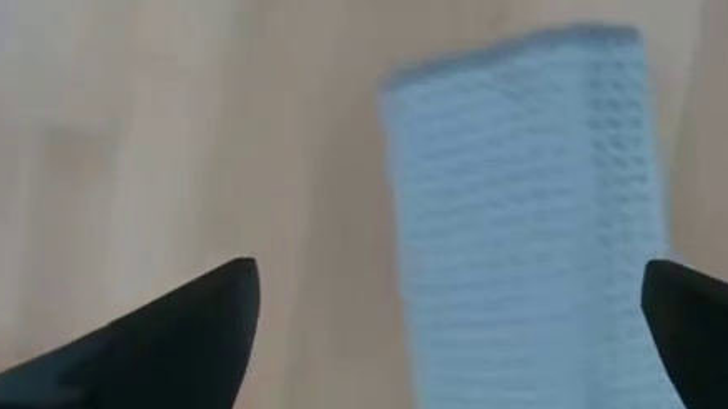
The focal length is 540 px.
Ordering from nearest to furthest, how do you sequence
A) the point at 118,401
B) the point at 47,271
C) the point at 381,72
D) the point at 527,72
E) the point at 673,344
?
the point at 118,401
the point at 673,344
the point at 527,72
the point at 381,72
the point at 47,271

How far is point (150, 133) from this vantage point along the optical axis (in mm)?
249

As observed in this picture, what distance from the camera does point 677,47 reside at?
0.196 m

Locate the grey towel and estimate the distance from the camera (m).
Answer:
(541, 253), 0.190 m

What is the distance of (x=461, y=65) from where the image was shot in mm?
197

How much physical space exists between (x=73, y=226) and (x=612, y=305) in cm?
23.6

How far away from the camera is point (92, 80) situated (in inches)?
10.07

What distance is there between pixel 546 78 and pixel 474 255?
0.068 metres

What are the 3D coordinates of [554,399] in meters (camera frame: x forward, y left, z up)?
(0.190, -0.068, -0.070)

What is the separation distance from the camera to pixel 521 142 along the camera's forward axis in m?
0.189

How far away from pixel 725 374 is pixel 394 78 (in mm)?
168

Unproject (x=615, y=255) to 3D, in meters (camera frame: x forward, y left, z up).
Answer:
(0.187, -0.089, -0.018)

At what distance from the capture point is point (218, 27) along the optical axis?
0.240 metres

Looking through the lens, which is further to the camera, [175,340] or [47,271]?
[47,271]

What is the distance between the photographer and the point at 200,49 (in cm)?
24.3

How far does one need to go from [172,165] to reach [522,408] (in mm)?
178

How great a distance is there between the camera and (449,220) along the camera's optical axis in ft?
0.654

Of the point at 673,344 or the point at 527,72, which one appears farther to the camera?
the point at 527,72
